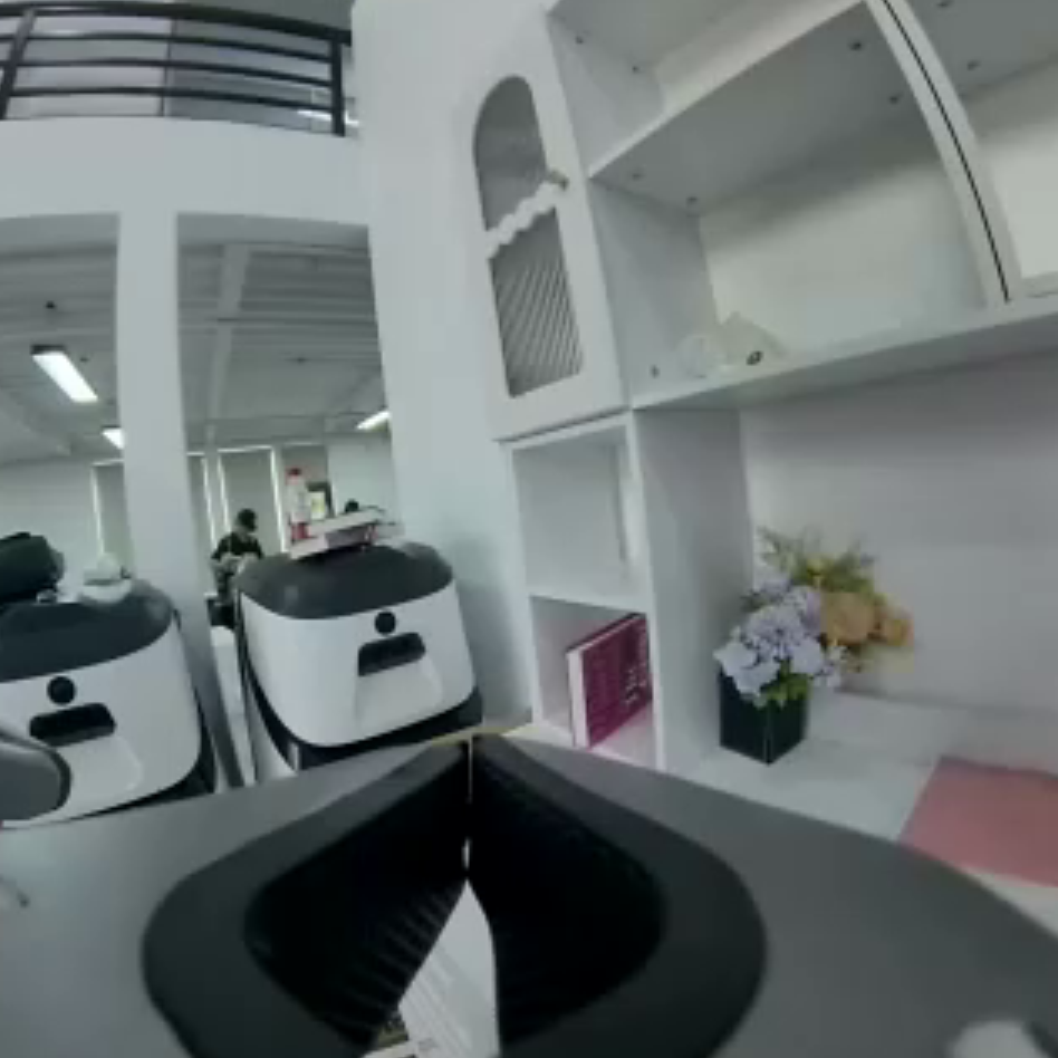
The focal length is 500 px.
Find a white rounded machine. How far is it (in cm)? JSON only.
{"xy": [356, 651], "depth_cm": 107.3}
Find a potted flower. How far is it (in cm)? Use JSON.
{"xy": [815, 621], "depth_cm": 52.8}
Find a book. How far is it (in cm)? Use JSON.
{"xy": [607, 671], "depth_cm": 76.4}
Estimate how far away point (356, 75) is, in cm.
184.6
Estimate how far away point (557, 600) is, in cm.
87.5
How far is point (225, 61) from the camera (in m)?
1.70
